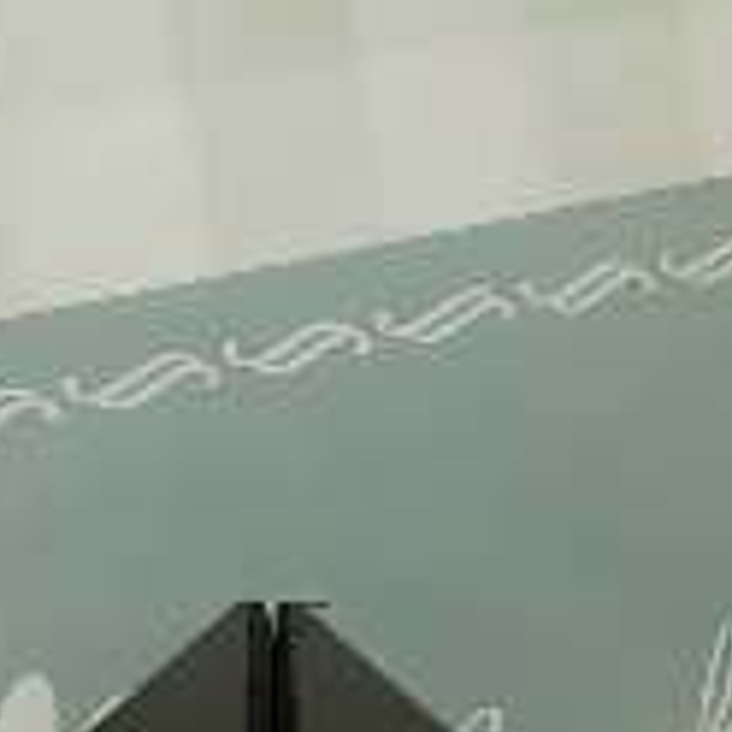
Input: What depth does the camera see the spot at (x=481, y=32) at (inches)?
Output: 11.9 inches
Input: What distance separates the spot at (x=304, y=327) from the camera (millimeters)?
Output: 296 millimeters
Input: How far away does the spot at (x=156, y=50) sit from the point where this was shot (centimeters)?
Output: 28.0 centimeters
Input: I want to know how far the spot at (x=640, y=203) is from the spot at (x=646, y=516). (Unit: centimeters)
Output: 7.1 centimeters
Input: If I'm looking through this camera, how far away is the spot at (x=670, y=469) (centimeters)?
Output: 32.7 centimeters
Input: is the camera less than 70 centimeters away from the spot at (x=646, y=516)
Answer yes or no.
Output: yes
